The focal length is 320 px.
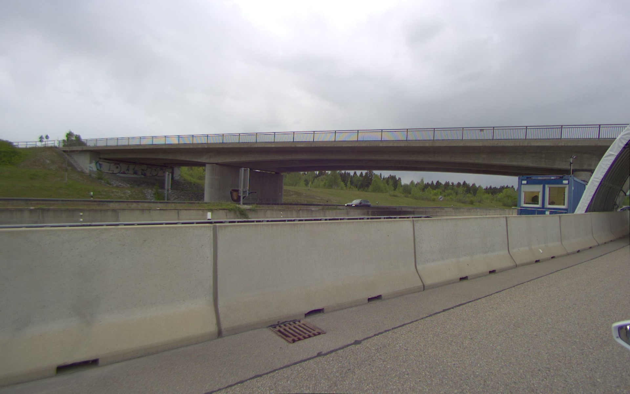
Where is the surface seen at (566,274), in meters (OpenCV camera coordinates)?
(5.16, 1.51, 6.71)

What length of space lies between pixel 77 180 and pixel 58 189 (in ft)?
36.7

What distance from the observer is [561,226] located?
992cm

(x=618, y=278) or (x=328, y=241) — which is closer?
(x=328, y=241)

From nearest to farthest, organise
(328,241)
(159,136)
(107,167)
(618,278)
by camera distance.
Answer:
(328,241) < (618,278) < (159,136) < (107,167)

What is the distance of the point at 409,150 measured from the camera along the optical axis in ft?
110

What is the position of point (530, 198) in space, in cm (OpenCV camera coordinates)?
(1342, -7, 2039)

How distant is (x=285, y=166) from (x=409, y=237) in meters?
41.1

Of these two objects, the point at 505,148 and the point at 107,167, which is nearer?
the point at 505,148

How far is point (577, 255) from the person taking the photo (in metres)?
9.34

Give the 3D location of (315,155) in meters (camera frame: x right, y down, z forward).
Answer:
(-0.17, -4.91, 37.53)

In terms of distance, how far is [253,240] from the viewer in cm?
389

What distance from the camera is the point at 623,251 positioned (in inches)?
406

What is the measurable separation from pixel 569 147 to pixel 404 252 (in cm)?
3020

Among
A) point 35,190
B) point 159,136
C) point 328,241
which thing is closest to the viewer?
point 328,241

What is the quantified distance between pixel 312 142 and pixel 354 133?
6521 millimetres

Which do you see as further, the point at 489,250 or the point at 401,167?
the point at 401,167

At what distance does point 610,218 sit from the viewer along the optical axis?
14.6 m

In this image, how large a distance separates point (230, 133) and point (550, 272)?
3775cm

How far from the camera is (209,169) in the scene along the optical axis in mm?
43103

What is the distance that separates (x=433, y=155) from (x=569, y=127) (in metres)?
11.0

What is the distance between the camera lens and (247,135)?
39.0 m

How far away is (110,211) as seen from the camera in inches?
730
